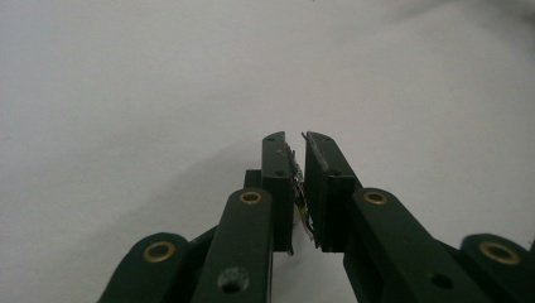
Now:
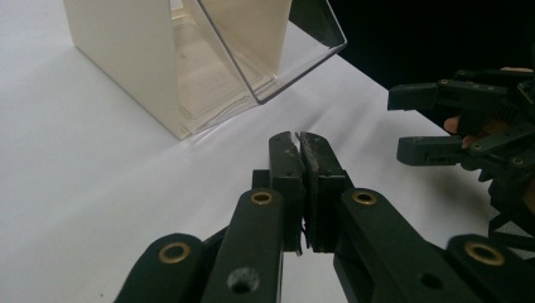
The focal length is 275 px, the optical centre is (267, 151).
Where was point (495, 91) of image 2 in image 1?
out of view
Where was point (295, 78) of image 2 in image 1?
out of view
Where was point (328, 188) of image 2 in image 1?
on the gripper
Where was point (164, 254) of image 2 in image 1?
on the gripper
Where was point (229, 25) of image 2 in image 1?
out of view
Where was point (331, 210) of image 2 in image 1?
on the gripper
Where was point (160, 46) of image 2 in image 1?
out of view
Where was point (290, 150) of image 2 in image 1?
on the gripper
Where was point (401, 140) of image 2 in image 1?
moved
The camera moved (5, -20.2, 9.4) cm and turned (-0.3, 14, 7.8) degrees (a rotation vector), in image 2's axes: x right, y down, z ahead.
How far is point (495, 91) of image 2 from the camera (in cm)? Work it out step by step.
Match in image 1: out of view, so can't triangulate
Depth by eye ≈ 21.8 cm
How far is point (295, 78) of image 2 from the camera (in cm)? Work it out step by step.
Match in image 1: out of view, so can't triangulate
Depth by eye ≈ 17.2 cm
